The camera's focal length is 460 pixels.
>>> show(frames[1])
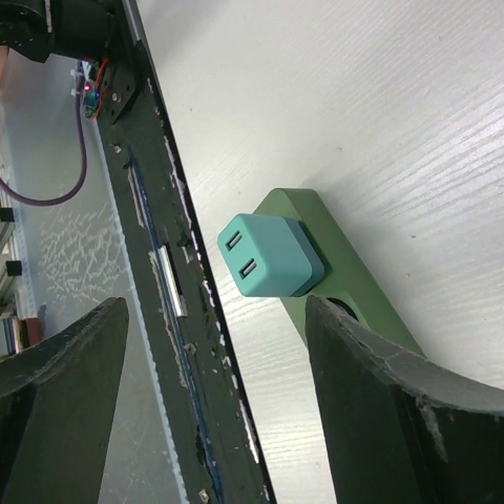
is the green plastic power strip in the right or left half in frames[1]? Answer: right
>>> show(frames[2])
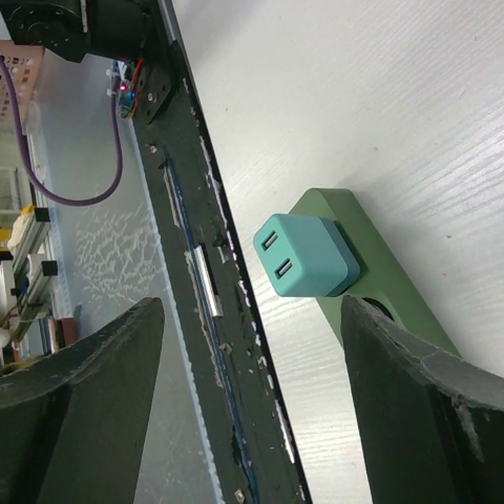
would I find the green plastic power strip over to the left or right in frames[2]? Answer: right
